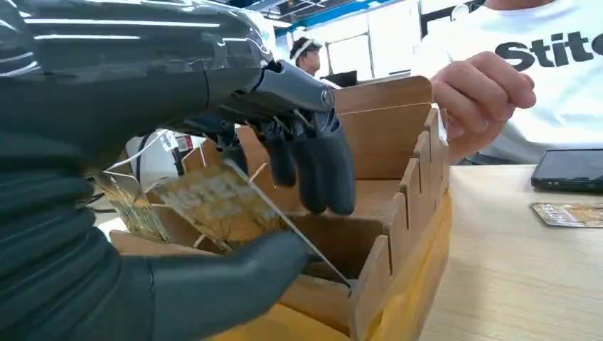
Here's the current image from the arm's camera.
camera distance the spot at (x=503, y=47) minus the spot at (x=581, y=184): 34.9 cm
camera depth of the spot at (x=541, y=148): 59.1 cm
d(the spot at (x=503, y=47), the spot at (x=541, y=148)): 22.3 cm
